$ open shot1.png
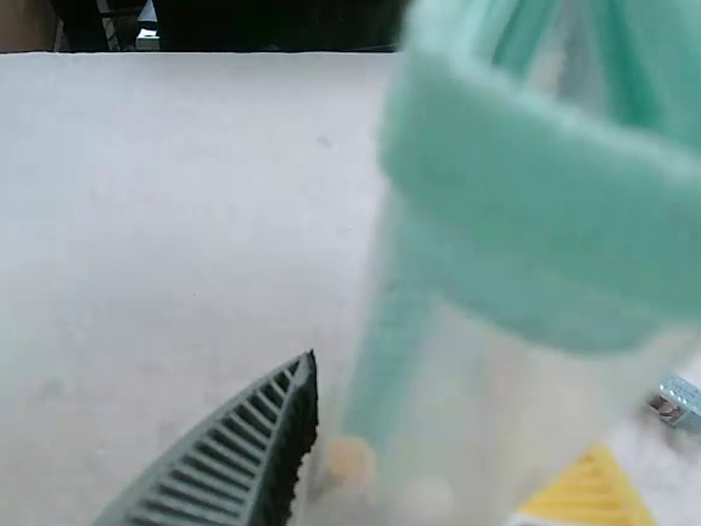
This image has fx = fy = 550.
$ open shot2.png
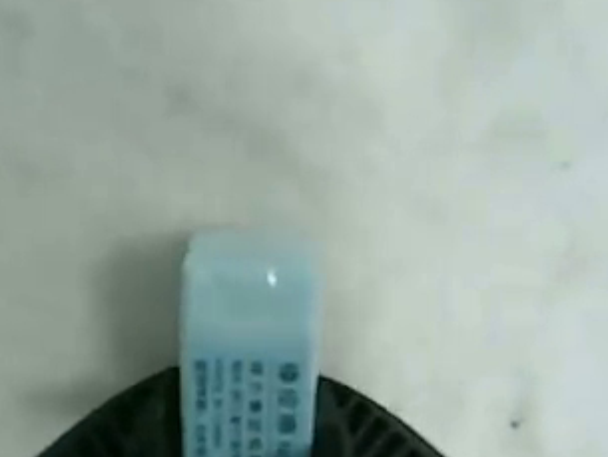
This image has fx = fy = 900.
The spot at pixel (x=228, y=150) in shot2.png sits 118 millimetres from the camera.
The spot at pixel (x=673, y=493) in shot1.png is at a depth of 236 millimetres.
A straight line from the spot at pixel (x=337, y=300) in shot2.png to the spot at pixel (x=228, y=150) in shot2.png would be 25 millimetres long.
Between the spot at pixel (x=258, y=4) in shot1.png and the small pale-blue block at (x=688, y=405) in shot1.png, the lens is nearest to the small pale-blue block at (x=688, y=405) in shot1.png.
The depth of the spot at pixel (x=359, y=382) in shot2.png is 125 millimetres.
